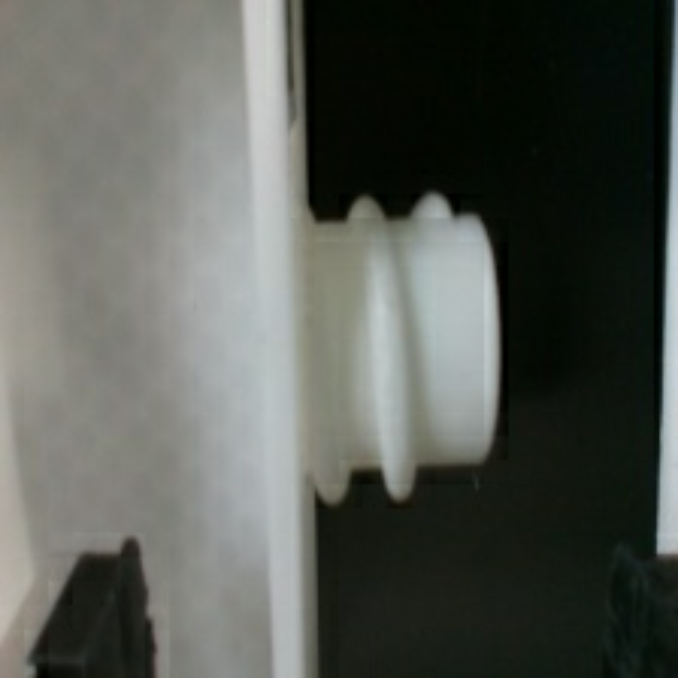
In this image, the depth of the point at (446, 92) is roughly 9.3 cm.
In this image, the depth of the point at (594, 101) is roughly 9.5 cm.
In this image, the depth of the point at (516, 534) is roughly 11.1 cm.
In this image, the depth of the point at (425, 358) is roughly 6.5 cm.
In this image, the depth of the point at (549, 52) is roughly 9.3 cm.
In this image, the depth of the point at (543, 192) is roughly 9.7 cm.
